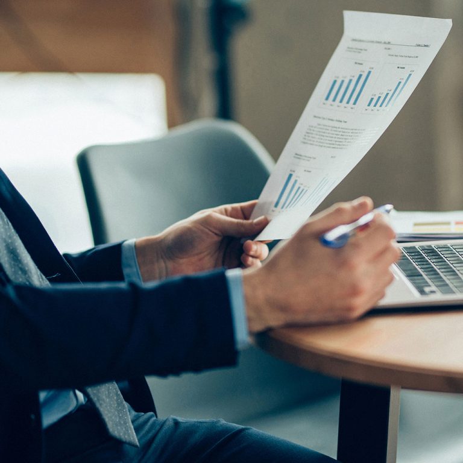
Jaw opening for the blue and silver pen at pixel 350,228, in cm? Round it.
1
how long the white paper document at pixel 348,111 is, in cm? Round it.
28
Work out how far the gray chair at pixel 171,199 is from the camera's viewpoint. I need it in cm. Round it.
140
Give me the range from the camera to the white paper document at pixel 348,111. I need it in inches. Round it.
38
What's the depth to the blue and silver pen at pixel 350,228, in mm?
851
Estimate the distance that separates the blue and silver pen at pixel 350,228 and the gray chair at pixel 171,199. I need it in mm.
588
